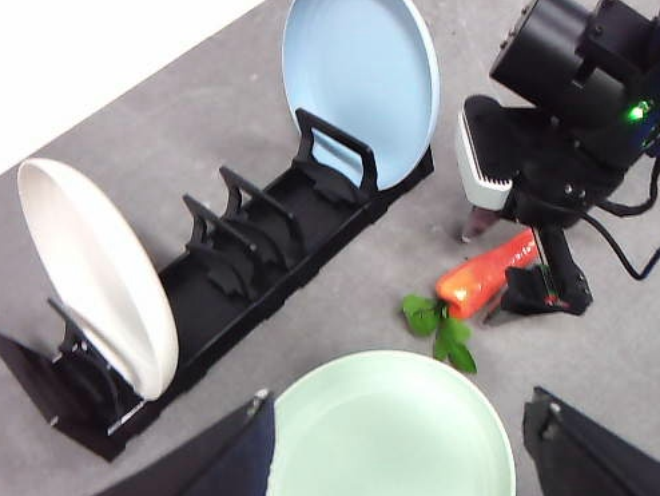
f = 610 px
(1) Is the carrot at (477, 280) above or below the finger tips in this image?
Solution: above
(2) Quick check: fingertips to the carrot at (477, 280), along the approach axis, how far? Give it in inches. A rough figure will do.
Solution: 14 inches
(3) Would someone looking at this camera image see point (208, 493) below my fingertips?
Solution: yes
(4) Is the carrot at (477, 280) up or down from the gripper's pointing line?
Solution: down
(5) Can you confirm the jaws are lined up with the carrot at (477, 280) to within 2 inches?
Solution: no
